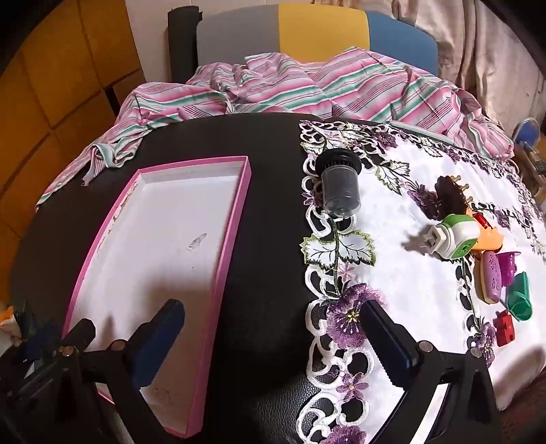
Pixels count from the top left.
> distance from camera to the surface at [306, 329] in cm? Return JSON.
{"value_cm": 16}
> distance from camera to the surface at [360, 89] in cm? Return JSON.
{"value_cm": 48}
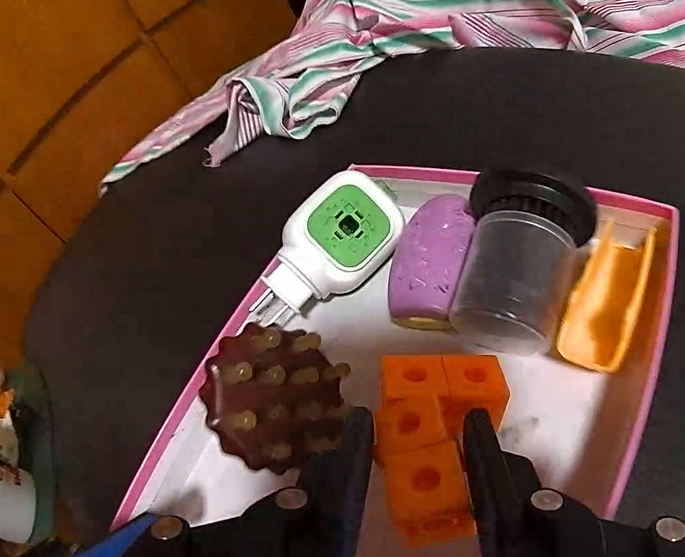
> distance from camera to the surface at [326, 169] in cm? Return JSON.
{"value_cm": 32}
> distance from camera to the surface at [186, 3] in cm? Return JSON.
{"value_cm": 72}
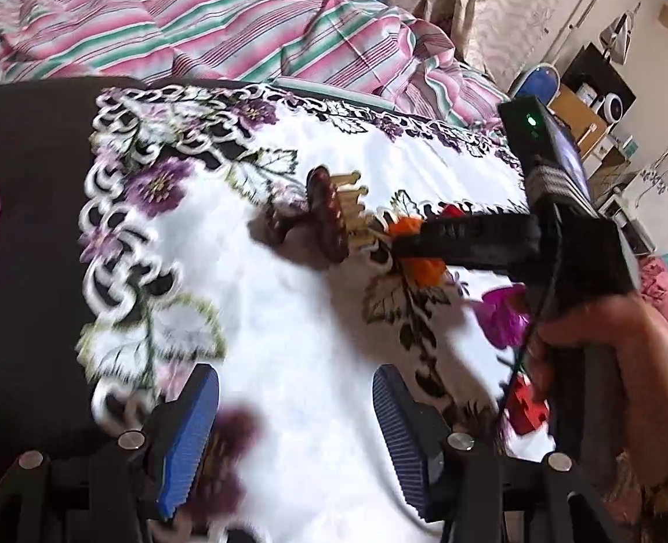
> distance from camera to the surface at [271, 156] in cm? Return JSON.
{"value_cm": 29}
> distance from camera to the surface at [260, 34] in cm? Return JSON.
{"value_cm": 50}
